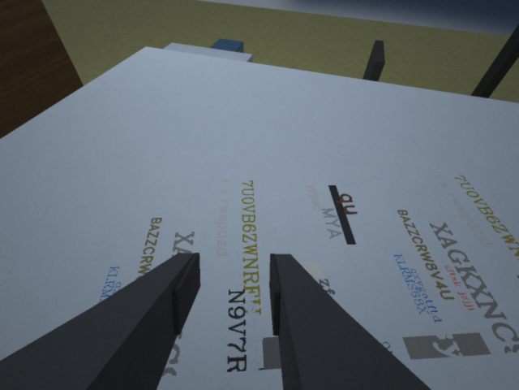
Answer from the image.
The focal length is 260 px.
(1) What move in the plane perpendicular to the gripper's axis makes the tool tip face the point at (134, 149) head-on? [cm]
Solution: 11.0 centimetres to the left and 5.3 centimetres up
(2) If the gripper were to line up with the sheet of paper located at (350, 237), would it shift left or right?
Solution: Right
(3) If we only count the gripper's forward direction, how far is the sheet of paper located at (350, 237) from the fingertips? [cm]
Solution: About 7.5 centimetres
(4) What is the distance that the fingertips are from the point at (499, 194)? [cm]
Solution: About 24.9 centimetres
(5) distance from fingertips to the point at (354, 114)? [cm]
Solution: About 25.9 centimetres
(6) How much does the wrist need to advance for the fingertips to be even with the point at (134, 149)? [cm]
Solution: About 14.7 centimetres
